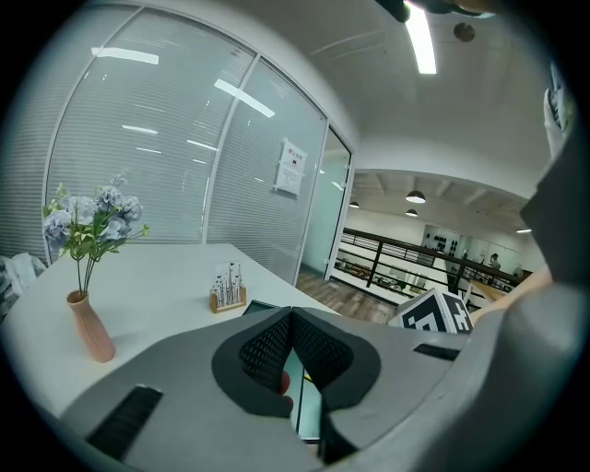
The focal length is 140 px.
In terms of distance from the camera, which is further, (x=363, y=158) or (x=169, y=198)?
(x=363, y=158)

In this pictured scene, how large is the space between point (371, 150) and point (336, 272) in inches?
98.28

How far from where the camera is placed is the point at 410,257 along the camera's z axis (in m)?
2.317

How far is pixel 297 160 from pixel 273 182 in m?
0.374

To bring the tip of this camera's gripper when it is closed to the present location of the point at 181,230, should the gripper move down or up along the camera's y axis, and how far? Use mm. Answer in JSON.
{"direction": "up", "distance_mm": 86}

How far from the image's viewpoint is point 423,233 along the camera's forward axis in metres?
2.877

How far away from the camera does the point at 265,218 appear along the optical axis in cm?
120.8

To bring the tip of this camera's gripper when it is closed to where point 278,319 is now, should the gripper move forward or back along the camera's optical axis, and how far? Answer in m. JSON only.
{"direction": "back", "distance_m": 0.024}

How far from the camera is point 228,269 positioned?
14.55 inches

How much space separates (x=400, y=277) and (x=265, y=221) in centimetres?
288.3

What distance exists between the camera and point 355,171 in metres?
2.411

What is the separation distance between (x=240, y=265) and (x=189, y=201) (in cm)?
68.2

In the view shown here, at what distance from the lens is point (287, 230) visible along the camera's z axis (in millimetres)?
1450

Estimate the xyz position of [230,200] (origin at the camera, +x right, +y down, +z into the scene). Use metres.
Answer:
(-0.477, -0.260, 0.944)

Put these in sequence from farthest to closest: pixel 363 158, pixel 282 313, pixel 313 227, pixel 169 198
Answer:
pixel 363 158 → pixel 313 227 → pixel 169 198 → pixel 282 313

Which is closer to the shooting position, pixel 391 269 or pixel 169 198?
pixel 169 198

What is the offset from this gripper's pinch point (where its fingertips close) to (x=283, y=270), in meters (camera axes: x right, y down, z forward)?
(-0.143, 0.341, 1.444)

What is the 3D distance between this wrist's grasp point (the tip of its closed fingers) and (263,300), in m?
0.388

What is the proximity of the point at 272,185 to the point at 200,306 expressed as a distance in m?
1.071

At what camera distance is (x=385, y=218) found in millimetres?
3518

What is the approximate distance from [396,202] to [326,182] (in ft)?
9.102

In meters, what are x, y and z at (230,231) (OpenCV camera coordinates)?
(-0.497, -0.032, 1.001)

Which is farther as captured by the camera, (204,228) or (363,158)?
(363,158)

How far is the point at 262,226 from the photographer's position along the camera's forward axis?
3.973 feet

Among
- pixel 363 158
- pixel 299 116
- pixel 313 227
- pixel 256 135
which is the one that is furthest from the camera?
pixel 363 158

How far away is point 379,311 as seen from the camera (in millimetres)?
1752

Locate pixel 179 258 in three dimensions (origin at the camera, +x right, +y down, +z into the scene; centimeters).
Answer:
(-56.6, 11.0, 56.0)
